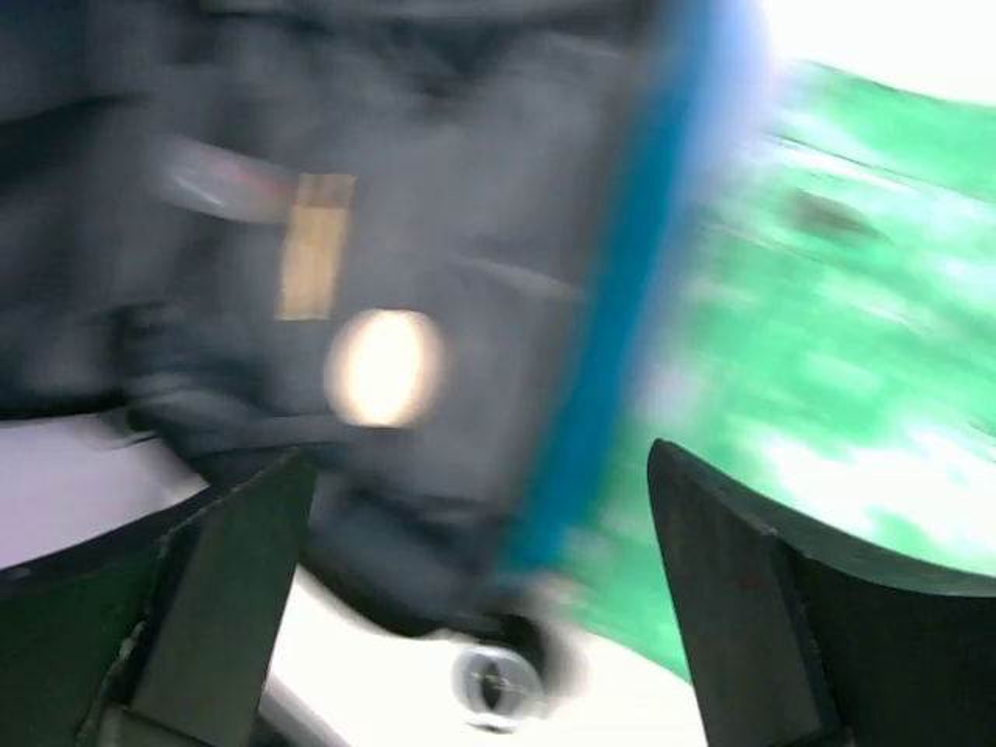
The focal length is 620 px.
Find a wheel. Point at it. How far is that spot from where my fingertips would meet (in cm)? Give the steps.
Where the fingertips would meet: pixel (479, 457), depth ≈ 14.9 cm
Wheel: pixel (503, 669), depth ≈ 34.4 cm
Ahead = object depth − fingertip depth = 34.4 − 14.9 = 19.5 cm
Right of the fingertips ≈ 0.7 cm
Down from the fingertips ≈ 14.5 cm
Straight-line distance = √(ahead² + right² + down²) = √(19.5² + 0.7² + 14.5²) = 24.3 cm
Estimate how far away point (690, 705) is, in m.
0.327
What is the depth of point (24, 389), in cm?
48.3
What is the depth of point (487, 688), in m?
0.349
